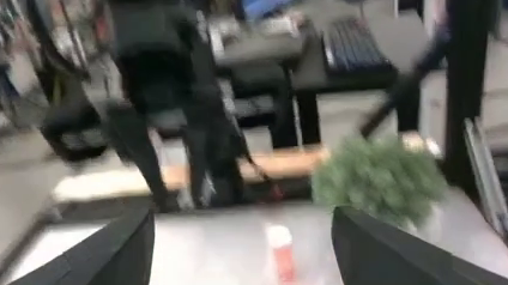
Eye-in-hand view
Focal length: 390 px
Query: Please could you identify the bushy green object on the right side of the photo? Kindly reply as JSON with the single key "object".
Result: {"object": "plant"}
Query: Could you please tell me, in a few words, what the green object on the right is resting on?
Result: A white tabletop
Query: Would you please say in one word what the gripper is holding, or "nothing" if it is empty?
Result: Nothing
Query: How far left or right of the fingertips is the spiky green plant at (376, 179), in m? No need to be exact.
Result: Maybe 0.18 m to the right.
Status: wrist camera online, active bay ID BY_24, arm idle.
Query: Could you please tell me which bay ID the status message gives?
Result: Bay ID BY_24
